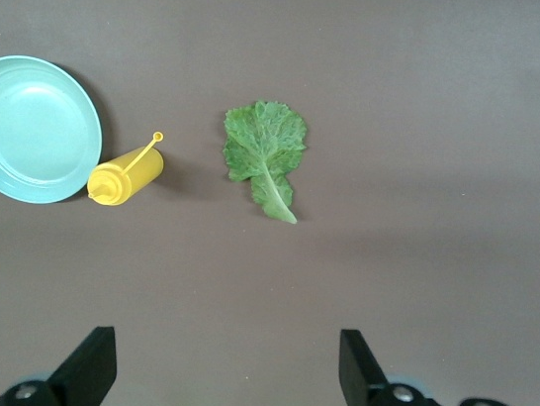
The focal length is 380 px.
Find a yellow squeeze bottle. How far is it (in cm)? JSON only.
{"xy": [117, 179], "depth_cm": 39.9}
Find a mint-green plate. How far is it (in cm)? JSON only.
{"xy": [27, 122], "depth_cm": 52.9}
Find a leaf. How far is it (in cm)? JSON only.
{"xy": [264, 148], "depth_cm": 51.6}
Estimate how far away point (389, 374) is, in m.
0.627
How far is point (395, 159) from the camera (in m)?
0.534
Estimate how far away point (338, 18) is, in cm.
48.8
